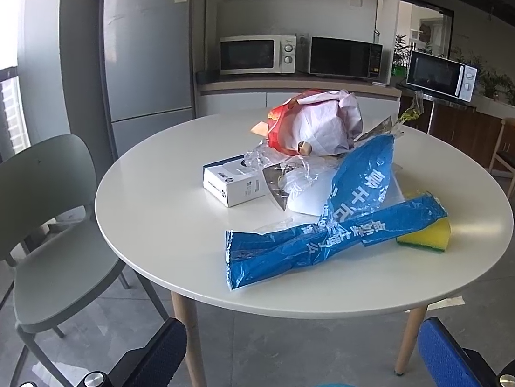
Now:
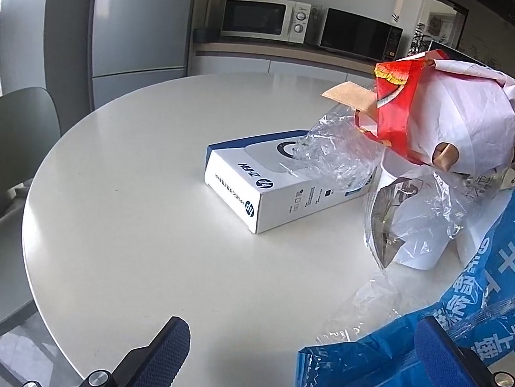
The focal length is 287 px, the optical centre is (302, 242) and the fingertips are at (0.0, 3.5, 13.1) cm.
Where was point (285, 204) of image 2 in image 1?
[242, 190]
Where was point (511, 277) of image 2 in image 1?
[360, 205]
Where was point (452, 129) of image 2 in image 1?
[305, 134]
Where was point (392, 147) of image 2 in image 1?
[277, 150]
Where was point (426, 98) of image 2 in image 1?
[294, 121]
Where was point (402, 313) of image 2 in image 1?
[289, 228]
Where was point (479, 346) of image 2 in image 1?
[330, 238]
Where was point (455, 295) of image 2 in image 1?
[321, 217]
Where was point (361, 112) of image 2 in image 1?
[266, 136]
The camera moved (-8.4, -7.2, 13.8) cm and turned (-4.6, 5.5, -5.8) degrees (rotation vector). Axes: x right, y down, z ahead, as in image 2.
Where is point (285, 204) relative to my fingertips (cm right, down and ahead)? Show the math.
Same point in image 1: (242, 190)
Lens distortion: small
Corrected for the turn = (242, 190) rotated by (4.6, -5.5, 5.8) degrees = (218, 157)
Shift in x = 218 - 285 = -67 px
Pixels from centre = 218 - 302 = -84 px
Depth = (focal length * move right - pixels from centre * move ahead) / shift = (287 * (-8.4) - (-84) * 13.8) / (-67) = (-2410.8 - (-1159.2)) / (-67) = -1251.6 / (-67) = 18.7 cm
Right of the camera = (x - centre x) * depth / focal length = (285 - 302) * 18.7 / 287 = -1.1 cm
Down from the camera = (y - centre y) * depth / focal length = (204 - 242) * 18.7 / 287 = -2.5 cm
From the fingertips = (right, down, depth) - fingertips = (-1.1, -2.5, 18.7) - (0.0, 3.5, 13.1) = (-1.1, -6.0, 5.6) cm
Between the fingers? no
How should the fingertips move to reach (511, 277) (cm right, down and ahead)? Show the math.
Same point in image 1: (360, 205)
Lens distortion: too large to triangulate
Depth by eye: about 12.2 cm
Right of the camera: about 11.1 cm
Down from the camera: about 1.9 cm
From the fingertips = (right, down, depth) - fingertips = (11.1, 1.9, 12.2) - (0.0, 3.5, 13.1) = (11.1, -1.6, -0.9) cm
Between the fingers? no
